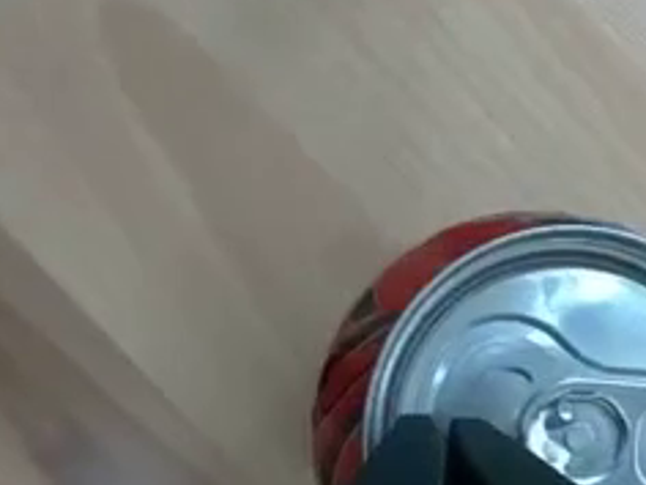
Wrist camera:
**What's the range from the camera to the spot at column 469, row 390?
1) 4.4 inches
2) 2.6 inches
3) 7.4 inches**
1

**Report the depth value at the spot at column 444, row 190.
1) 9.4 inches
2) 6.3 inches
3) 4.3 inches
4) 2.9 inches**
1

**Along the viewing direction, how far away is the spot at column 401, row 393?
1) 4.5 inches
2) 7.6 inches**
1

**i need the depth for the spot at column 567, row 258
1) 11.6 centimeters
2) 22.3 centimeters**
1

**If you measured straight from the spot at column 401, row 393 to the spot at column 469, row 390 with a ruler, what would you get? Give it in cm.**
0.9 centimeters

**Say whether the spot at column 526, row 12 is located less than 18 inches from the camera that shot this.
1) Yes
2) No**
1

